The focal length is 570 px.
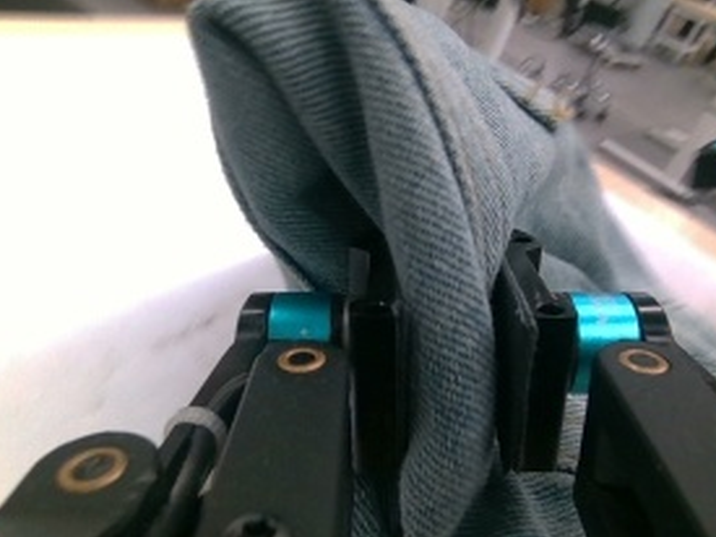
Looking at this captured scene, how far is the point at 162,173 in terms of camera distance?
0.283 m

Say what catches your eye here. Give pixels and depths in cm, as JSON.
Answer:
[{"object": "denim", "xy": [386, 126], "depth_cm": 8.2}]

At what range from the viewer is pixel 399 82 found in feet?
0.270

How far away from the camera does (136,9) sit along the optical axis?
227.2cm

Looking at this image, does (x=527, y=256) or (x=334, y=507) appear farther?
(x=527, y=256)

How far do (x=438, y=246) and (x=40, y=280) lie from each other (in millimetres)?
180

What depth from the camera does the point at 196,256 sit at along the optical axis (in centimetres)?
24.3

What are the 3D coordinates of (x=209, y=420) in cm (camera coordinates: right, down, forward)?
(-1.8, 1.9, 7.1)

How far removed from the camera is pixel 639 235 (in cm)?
40.7

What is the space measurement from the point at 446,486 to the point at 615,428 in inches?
1.10

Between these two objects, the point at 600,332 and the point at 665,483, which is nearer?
the point at 665,483

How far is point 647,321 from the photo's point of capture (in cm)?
8.3

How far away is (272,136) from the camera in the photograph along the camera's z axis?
95 mm

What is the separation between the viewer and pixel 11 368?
0.588 ft

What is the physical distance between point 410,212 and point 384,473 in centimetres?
4.1

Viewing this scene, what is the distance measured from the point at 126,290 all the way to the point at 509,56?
338.7 cm

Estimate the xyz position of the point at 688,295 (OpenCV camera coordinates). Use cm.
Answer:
(21.6, 1.8, 35.5)

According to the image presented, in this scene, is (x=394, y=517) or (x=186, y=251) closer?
(x=394, y=517)
